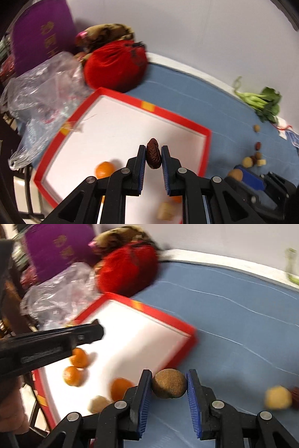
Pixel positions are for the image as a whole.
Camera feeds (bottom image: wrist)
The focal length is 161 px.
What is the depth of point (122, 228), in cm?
37.3
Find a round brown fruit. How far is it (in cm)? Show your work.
Position in the image: (169, 383)
Edges: (168, 368), (170, 398)
Size in the image = √((170 - 168)² + (398 - 368)²) = 30 px
Actual size ≈ 2.2 cm
Depth = focal length · actual size / size in the image = 161 · 2.2 / 30 = 11.8 cm
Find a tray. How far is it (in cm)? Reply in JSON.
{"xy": [165, 318], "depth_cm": 25.3}
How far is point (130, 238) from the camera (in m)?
0.41
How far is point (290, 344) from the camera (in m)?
0.17
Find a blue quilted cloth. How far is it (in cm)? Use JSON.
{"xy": [242, 323], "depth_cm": 22.3}
